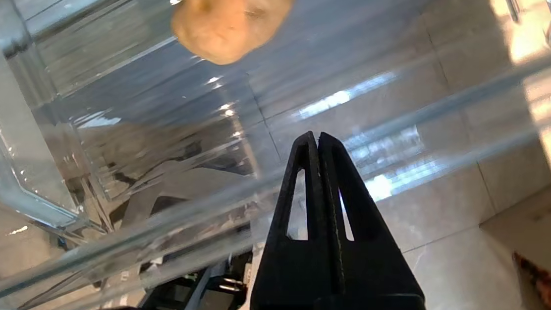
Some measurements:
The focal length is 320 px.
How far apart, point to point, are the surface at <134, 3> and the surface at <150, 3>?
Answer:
1.8 cm
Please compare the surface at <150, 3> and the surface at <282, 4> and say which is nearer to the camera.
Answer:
the surface at <282, 4>
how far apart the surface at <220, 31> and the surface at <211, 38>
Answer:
0.8 cm
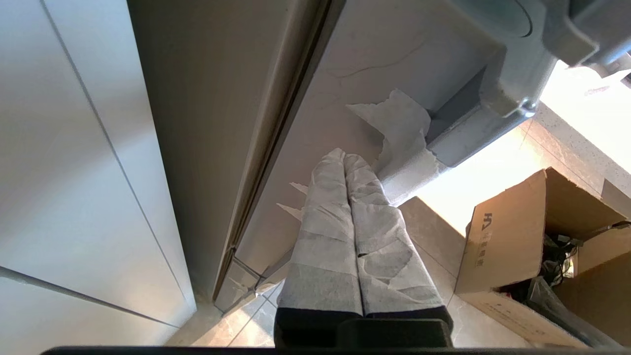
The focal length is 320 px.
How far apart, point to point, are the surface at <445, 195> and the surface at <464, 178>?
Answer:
16.5 cm
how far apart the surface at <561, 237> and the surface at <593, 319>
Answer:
41.1 cm
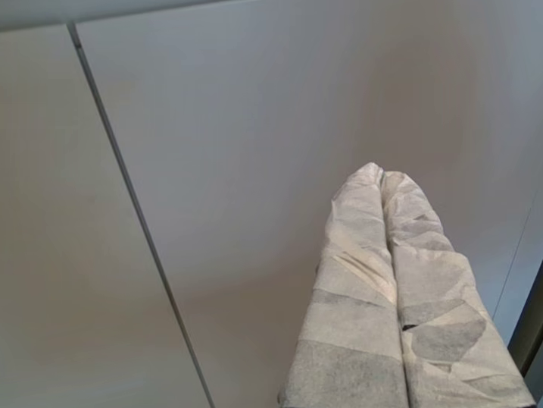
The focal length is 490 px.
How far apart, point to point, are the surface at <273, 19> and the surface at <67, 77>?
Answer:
14.1 cm
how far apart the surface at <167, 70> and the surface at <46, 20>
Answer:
7.5 cm
